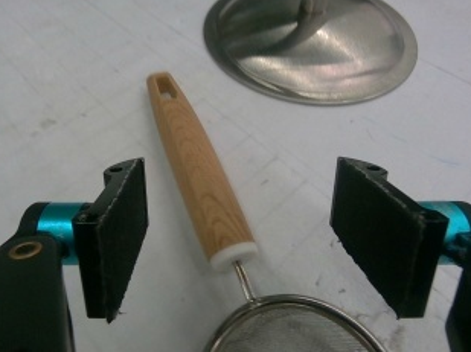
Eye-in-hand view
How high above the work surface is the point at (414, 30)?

0.0 in

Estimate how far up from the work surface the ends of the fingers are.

1.8 in

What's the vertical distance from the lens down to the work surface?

5.6 in

